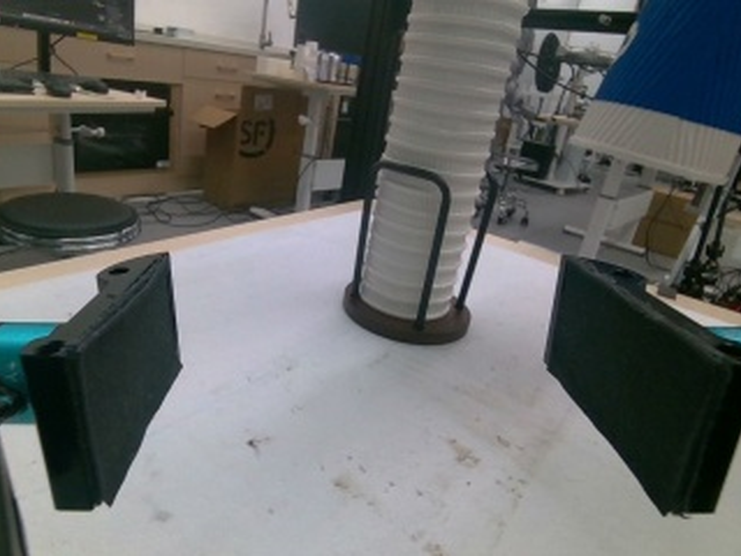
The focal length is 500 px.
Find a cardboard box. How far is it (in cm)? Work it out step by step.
Location: (253, 144)
Edge pixels: (248, 86), (248, 205)
Span in the image = 205 − 86 = 119 px
Actual span ≈ 60.4 cm
Depth = focal length × actual span / span in the image = 500 × 60.4 / 119 = 253.8 cm
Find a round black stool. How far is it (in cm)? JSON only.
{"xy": [65, 223], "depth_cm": 110.5}
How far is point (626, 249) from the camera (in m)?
3.113
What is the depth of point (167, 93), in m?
2.670
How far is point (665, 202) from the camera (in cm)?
298.8
